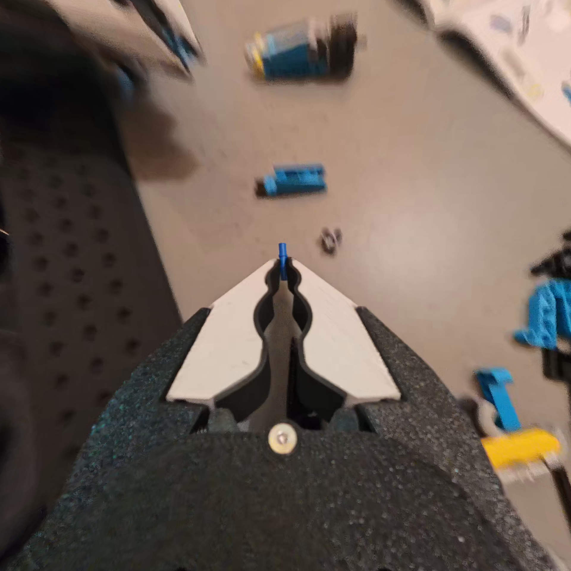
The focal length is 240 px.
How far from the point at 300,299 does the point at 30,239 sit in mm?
214

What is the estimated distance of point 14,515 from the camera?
0.604 feet

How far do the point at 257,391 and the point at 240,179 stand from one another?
0.570ft

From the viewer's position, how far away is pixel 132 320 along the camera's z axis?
15.5cm

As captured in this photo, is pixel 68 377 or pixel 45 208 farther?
pixel 45 208

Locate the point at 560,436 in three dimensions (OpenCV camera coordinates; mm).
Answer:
(143, 78, 124)

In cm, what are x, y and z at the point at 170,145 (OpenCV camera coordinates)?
(-10.2, -12.4, 21.2)

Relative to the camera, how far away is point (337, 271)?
0.168 meters

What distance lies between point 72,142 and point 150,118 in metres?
0.067

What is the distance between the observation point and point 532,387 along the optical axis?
0.450 ft

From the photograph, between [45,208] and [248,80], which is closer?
[45,208]

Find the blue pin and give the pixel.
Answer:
(282, 259)

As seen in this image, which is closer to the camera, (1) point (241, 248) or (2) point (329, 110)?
(1) point (241, 248)

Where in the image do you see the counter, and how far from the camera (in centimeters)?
(401, 200), 17.6 centimeters

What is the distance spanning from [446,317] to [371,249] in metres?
0.064

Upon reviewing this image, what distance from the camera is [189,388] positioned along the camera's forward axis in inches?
2.59

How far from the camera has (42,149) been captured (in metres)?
0.199

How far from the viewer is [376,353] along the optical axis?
7.6cm

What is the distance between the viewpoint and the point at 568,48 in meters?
0.182
